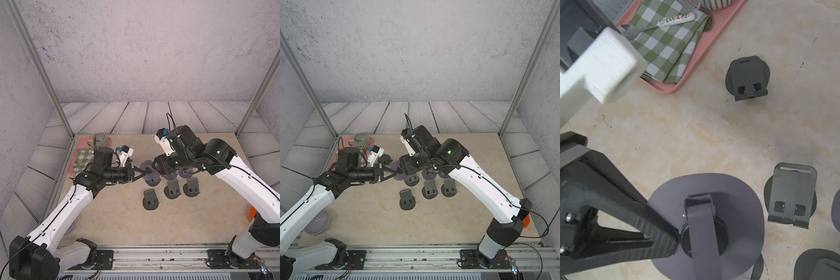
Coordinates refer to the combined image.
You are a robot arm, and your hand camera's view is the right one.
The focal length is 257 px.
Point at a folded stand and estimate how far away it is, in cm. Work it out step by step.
Pixel: (747, 78)
Edges: (743, 57), (751, 98)
Size in the image = sqrt((751 - 743)^2 + (98 - 57)^2) = 42 px
Actual size ≈ 7.9 cm
Distance = focal length * actual size / size in the image = 257 * 7.9 / 42 = 48.3 cm
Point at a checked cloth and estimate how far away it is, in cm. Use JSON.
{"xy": [668, 31], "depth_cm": 53.0}
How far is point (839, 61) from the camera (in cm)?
46.3
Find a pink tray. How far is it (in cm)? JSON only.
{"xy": [724, 19], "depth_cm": 52.1}
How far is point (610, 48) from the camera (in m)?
0.130
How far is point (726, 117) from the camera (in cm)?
47.9
